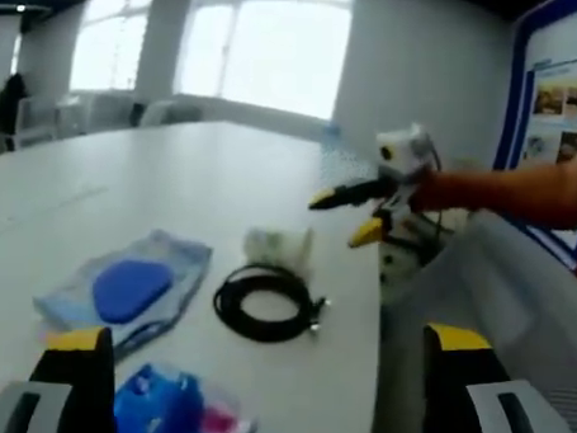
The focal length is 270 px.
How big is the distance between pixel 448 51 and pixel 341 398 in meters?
2.608

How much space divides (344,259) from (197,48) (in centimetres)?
283.2

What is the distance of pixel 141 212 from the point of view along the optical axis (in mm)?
432

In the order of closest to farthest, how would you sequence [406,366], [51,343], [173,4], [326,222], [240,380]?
[51,343], [240,380], [406,366], [326,222], [173,4]

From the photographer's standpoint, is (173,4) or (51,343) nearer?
(51,343)

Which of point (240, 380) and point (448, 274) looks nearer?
point (240, 380)

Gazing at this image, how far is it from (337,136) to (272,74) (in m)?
1.141

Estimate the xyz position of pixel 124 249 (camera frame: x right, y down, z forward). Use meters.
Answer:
(-0.216, 0.044, 0.309)

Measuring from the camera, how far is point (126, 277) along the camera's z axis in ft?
0.868

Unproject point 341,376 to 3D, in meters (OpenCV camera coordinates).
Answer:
(0.056, 0.157, 0.230)

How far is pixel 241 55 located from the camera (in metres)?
2.267

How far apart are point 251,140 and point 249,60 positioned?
4.633 ft

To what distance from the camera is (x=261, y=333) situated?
0.839ft

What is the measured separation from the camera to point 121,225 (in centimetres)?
37.8

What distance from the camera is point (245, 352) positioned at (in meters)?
0.237

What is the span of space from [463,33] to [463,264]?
2571 millimetres

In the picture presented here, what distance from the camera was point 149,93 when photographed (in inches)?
103.10

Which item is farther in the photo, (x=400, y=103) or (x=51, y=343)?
(x=400, y=103)

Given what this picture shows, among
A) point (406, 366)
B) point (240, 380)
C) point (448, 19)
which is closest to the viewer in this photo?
point (240, 380)

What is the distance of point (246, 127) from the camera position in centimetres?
185.0

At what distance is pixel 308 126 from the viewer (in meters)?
2.359

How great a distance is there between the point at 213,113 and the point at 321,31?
1353 millimetres

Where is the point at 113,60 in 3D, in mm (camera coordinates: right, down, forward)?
(-2280, -2103, 2575)
